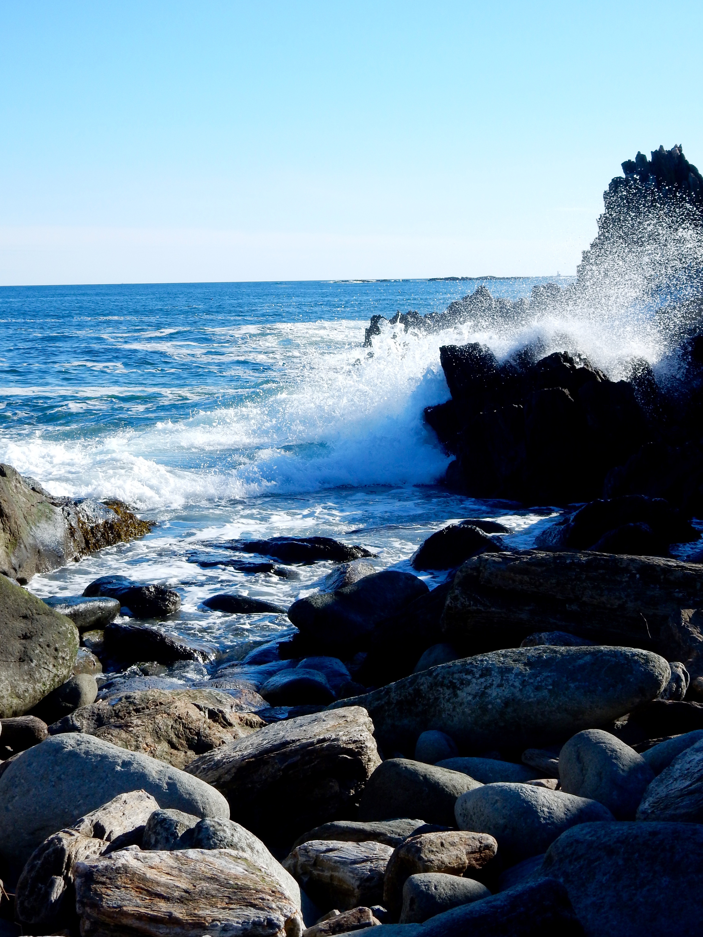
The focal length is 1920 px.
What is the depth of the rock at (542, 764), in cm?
920.0
